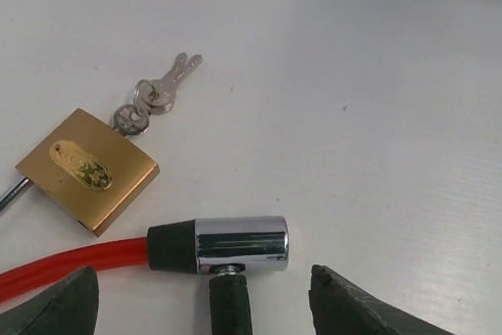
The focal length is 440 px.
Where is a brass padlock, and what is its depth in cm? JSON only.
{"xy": [87, 164], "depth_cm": 21.0}
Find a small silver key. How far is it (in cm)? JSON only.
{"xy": [159, 96], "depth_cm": 23.9}
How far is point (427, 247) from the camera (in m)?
0.204
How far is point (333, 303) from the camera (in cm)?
12.2
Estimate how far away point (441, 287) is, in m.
0.197
